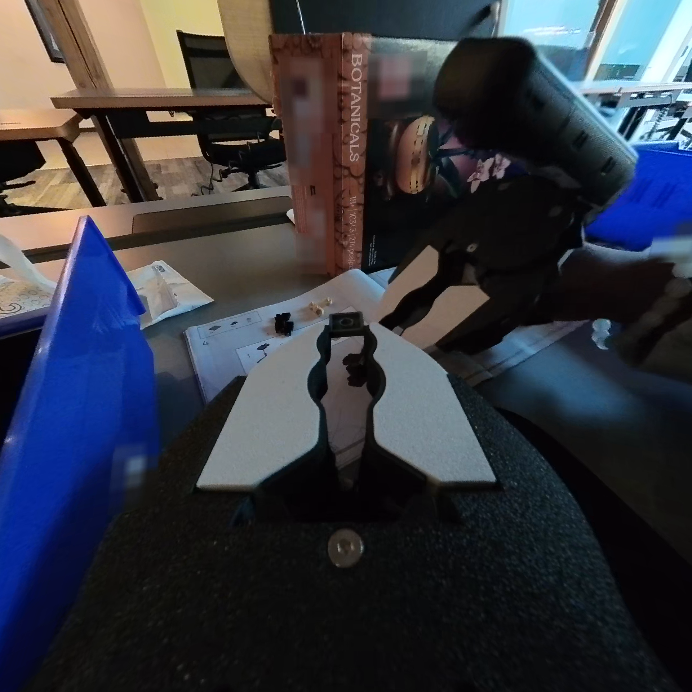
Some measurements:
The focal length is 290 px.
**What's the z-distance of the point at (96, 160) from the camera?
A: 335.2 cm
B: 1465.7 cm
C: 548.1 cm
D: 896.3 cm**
A

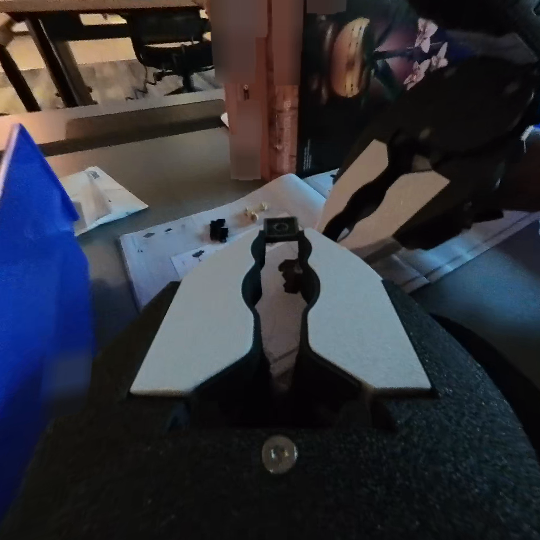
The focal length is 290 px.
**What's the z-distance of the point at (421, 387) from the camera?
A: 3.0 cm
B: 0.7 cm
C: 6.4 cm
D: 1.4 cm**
C

